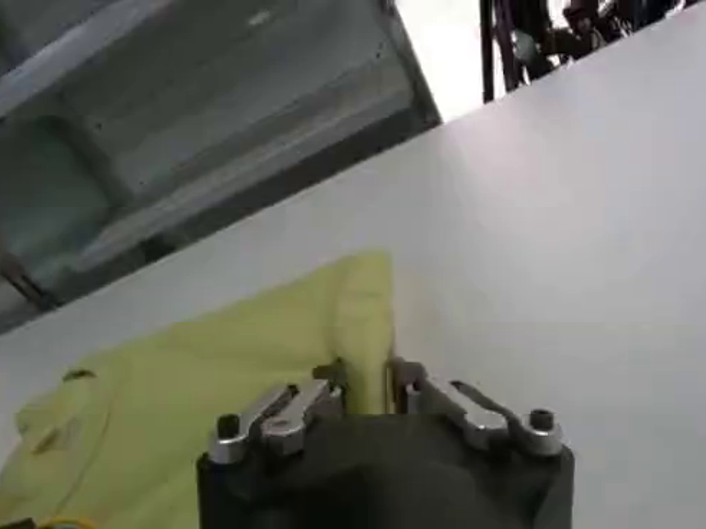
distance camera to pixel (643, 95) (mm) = 332
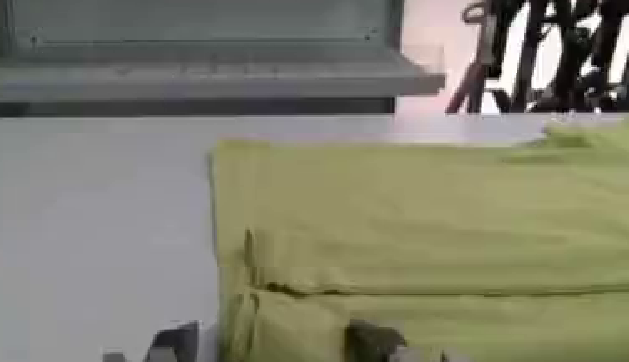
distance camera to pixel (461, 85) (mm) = 1414
